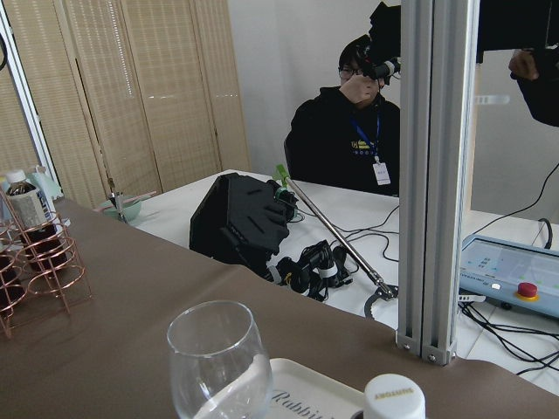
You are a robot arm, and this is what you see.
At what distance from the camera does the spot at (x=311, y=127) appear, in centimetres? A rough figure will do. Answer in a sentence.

The range from the camera to the spot at (x=311, y=127) is 146 centimetres.

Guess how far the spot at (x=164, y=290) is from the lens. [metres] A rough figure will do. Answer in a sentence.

The range from the camera to the spot at (x=164, y=290) is 0.72 metres.

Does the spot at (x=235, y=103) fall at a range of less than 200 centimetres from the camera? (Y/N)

N.

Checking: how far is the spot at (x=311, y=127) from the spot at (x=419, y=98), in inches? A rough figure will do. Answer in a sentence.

The vector from the spot at (x=311, y=127) to the spot at (x=419, y=98) has a length of 43 inches.

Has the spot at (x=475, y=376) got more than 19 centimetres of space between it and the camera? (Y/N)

Y.

